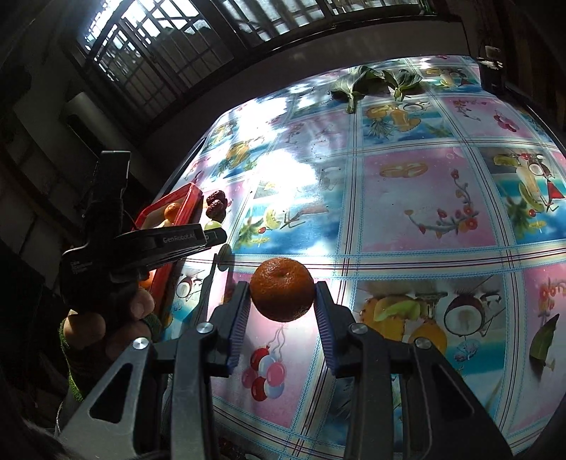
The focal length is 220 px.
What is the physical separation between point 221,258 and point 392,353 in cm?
21.9

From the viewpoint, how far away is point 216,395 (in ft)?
0.491

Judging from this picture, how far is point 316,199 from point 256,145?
0.222 metres

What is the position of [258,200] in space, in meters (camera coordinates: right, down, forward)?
(-0.029, -0.044, 0.283)

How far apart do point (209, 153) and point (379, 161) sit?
0.433 meters

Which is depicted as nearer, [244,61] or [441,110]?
[441,110]

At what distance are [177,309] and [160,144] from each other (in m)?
1.974

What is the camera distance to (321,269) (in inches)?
7.16

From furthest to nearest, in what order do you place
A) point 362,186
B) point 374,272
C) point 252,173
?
1. point 252,173
2. point 362,186
3. point 374,272

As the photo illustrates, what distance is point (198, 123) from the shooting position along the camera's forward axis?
57.93 inches

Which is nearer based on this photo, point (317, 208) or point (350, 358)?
point (350, 358)

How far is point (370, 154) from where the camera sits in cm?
23.2

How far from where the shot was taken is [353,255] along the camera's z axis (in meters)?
0.174

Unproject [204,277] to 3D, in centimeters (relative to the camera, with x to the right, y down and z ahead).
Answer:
(-9.0, 5.3, 24.6)

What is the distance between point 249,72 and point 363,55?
70.6 cm

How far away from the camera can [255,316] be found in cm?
18.4

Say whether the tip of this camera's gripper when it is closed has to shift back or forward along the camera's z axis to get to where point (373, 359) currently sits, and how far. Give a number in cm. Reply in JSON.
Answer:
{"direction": "back", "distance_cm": 7.2}

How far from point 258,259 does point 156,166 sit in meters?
2.124

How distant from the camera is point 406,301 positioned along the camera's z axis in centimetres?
13.1

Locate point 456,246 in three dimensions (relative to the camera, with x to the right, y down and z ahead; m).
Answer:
(0.138, 0.010, 0.130)

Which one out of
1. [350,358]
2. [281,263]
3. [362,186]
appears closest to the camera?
[350,358]

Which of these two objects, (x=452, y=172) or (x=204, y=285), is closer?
(x=452, y=172)

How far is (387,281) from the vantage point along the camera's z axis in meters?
0.147

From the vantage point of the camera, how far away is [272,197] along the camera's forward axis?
0.270 metres

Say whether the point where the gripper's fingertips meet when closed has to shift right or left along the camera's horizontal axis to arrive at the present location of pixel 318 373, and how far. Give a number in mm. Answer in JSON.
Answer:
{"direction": "right", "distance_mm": 26}

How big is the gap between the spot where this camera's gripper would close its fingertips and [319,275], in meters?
0.060

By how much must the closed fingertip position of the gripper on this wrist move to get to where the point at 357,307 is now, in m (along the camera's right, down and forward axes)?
(0.056, 0.018, 0.018)
